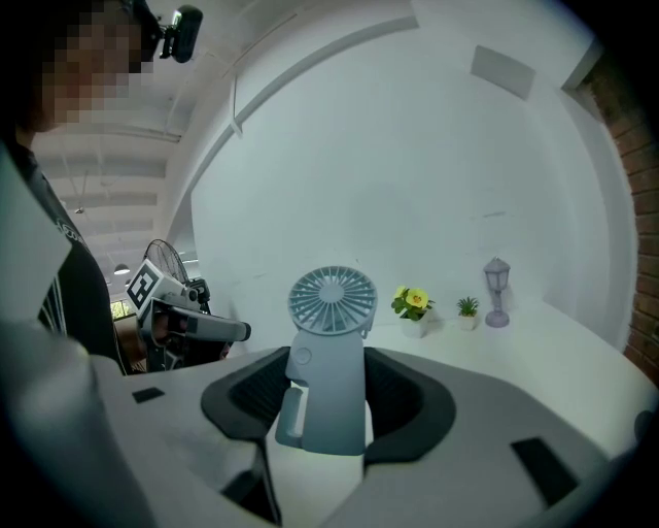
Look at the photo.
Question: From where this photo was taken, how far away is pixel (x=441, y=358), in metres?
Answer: 0.287 metres, roughly.

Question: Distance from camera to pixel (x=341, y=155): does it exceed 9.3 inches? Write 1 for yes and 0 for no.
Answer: 1

